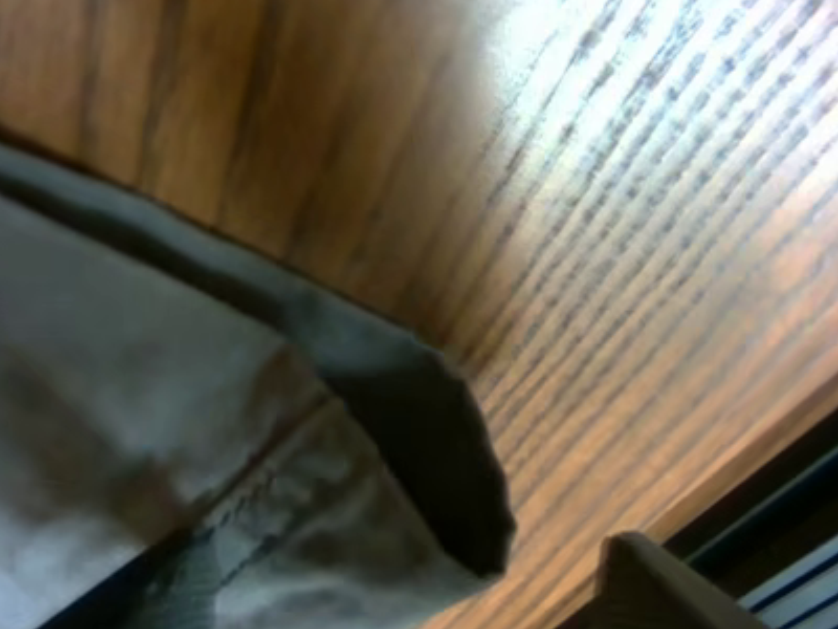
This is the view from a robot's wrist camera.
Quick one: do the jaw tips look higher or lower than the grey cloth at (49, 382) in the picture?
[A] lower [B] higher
A
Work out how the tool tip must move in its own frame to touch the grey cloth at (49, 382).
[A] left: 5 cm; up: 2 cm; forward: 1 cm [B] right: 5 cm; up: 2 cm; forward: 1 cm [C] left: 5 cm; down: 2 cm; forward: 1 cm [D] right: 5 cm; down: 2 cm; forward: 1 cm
A
